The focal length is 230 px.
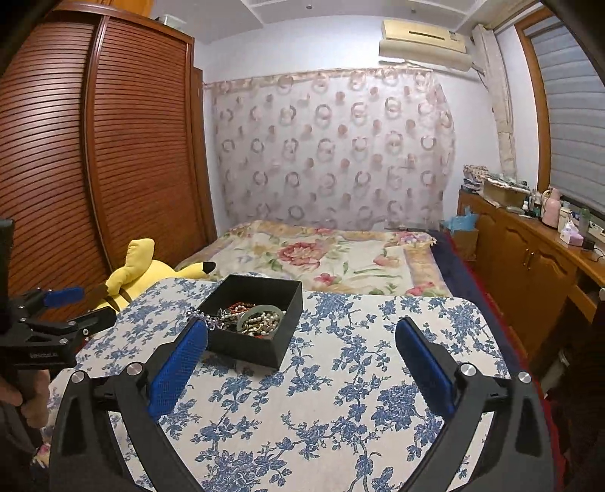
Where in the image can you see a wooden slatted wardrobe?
[94, 151]

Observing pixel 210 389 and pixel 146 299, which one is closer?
pixel 210 389

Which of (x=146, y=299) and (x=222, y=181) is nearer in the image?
(x=146, y=299)

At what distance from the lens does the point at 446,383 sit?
0.191 feet

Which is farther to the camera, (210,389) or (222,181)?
(222,181)

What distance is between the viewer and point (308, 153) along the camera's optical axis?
1993 mm

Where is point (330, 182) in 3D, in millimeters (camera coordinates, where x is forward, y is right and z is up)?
(2069, 271, 671)

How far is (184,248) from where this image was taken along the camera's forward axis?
4.099ft

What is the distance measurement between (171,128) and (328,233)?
1157 millimetres

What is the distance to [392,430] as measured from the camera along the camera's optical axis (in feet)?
0.586

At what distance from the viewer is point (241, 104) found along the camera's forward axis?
6.193 feet

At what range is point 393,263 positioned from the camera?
108.5 centimetres

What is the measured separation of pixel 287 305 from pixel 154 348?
234 mm

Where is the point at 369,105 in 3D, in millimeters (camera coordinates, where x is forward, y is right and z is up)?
(1694, 606, 1326)

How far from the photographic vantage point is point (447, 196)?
6.126 ft

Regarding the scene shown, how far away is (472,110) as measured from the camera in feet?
4.681

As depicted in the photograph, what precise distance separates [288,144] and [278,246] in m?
1.163

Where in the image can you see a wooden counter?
[529,245]

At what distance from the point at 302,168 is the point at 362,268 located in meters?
1.338
